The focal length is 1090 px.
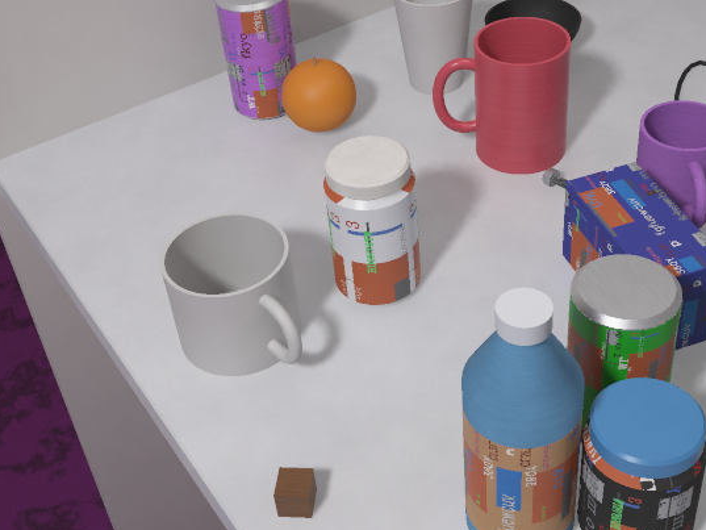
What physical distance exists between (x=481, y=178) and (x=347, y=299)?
184 mm

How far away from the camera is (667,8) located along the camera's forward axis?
1.133 metres

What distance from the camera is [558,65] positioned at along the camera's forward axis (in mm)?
879

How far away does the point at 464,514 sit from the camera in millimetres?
686

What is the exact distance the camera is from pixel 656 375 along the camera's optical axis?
26.05 inches

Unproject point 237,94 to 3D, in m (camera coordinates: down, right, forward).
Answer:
(-0.161, -0.109, 1.027)

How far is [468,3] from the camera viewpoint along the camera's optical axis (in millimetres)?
989

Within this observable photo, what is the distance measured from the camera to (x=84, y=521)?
1647 millimetres

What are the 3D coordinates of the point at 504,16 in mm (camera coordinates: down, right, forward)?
(-254, 155, 1105)

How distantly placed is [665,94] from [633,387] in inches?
18.65

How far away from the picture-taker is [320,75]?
38.33 inches

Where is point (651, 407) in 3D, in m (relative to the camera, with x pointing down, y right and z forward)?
(0.080, 0.168, 0.611)

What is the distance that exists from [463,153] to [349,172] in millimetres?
232

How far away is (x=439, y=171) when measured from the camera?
0.954m

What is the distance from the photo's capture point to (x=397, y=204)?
770 millimetres
